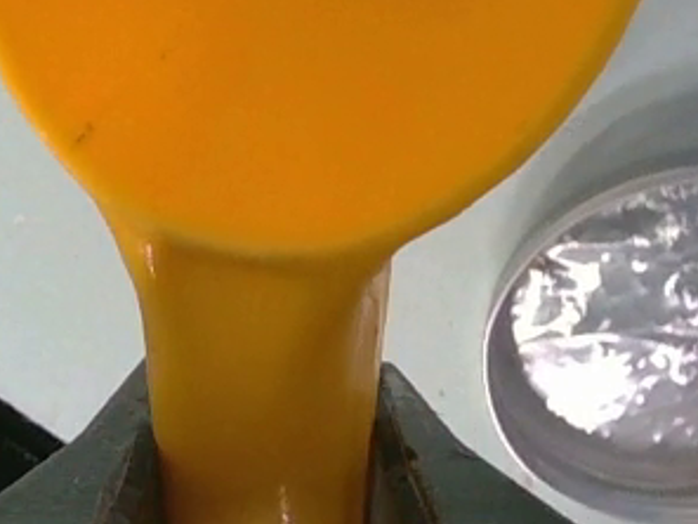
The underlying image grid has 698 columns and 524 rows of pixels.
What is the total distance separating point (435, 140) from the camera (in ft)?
0.259

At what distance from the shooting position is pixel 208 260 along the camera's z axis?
0.089m

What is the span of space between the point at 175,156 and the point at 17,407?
173 mm

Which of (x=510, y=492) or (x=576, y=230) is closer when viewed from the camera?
(x=510, y=492)

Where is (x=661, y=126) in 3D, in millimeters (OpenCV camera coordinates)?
(56, -25, 189)

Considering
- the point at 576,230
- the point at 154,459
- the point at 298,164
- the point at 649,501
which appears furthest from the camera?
the point at 649,501

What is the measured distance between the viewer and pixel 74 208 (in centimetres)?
20.7

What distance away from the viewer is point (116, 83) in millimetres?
81

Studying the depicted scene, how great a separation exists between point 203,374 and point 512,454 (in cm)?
13.2

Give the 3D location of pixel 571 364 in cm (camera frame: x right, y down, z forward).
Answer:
(4.6, 2.1, 21.6)

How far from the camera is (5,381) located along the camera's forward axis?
0.233 meters

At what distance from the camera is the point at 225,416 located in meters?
0.101

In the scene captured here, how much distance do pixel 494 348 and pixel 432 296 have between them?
0.054 feet

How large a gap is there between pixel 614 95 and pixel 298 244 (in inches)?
4.66

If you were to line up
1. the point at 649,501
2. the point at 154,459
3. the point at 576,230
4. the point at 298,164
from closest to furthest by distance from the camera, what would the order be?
the point at 298,164 → the point at 154,459 → the point at 576,230 → the point at 649,501

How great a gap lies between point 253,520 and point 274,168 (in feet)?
0.150

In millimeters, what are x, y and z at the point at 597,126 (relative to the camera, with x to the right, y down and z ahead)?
(45, -25, 190)

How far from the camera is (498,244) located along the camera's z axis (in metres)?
0.204

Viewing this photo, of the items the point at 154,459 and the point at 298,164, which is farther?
the point at 154,459

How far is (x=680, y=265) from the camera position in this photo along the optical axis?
20.2 cm

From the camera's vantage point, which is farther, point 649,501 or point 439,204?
point 649,501

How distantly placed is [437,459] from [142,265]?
3.6 centimetres

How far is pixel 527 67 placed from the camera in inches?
2.99
